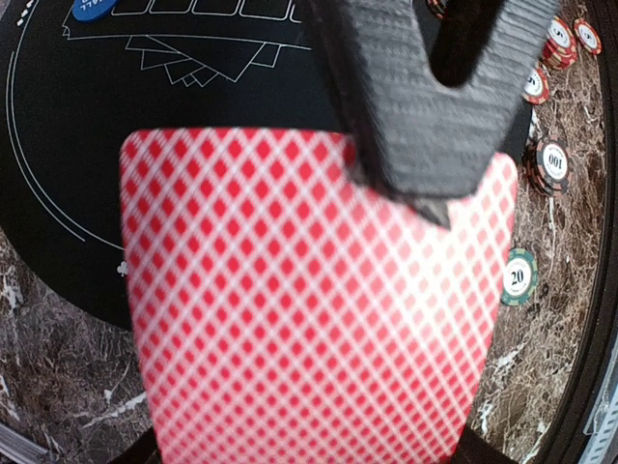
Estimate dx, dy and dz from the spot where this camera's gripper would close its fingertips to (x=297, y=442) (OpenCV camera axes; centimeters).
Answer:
(-0.3, -1.6, -4.0)

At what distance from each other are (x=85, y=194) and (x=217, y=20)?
5.80 inches

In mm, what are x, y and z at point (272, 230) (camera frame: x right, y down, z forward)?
(-4, 0, 46)

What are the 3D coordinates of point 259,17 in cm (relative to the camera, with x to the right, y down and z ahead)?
(-2.8, -14.5, 19.1)

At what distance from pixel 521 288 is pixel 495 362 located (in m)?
0.055

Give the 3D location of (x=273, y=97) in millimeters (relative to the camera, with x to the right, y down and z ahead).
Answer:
(-16, -83, 191)

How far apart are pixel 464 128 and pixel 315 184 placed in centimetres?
2.1

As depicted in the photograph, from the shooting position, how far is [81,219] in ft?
0.614

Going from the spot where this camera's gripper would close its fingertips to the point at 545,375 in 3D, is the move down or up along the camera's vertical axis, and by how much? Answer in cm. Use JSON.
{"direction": "down", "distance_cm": 5.9}

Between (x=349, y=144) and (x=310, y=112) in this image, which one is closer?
(x=349, y=144)

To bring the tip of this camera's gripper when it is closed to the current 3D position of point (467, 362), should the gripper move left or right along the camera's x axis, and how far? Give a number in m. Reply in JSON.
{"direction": "right", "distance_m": 0.027}

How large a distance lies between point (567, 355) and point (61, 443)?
42.5cm

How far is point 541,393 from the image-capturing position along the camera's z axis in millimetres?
196

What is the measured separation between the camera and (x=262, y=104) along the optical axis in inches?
7.49

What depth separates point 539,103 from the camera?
192 millimetres

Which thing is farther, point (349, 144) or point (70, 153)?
point (70, 153)

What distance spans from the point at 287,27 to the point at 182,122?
0.305 feet

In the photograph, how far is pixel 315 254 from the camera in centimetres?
4.6

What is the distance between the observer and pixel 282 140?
4.3 cm

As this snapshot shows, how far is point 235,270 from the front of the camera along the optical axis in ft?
0.153

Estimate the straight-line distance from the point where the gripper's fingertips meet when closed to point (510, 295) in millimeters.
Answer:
173

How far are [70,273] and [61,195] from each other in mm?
54

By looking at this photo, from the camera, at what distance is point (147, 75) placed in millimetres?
189

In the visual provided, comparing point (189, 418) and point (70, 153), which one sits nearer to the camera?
point (189, 418)

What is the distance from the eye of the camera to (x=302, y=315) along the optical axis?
48 millimetres
